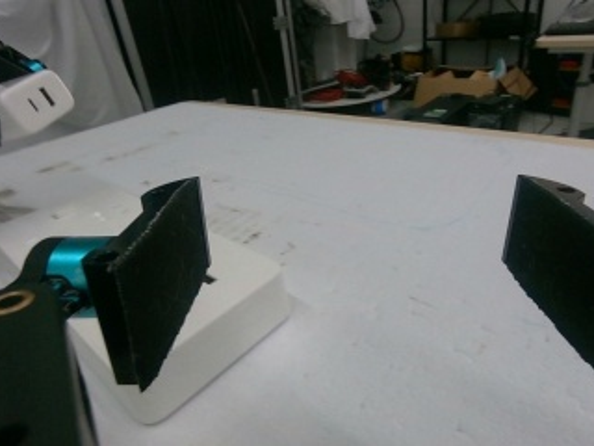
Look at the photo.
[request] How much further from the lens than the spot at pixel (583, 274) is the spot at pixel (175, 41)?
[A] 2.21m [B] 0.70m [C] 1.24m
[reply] C
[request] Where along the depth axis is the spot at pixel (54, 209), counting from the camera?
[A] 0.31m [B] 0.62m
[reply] A
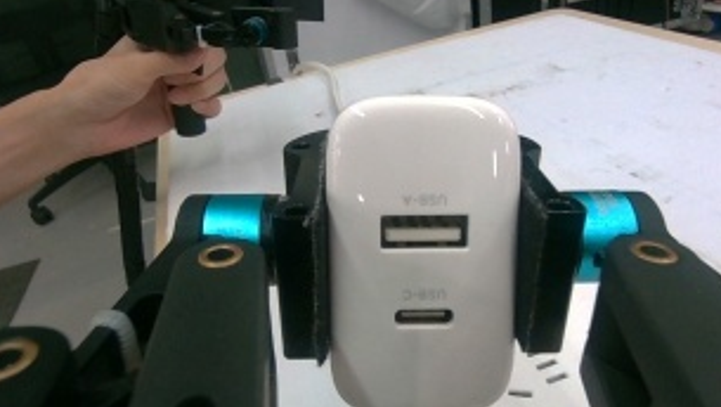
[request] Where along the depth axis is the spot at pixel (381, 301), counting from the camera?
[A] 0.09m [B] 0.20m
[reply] A
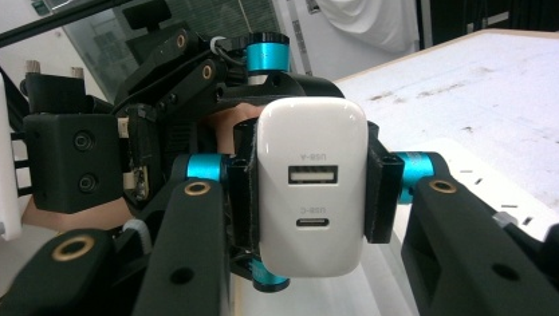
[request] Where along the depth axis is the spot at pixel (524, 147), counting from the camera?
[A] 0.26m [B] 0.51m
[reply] A
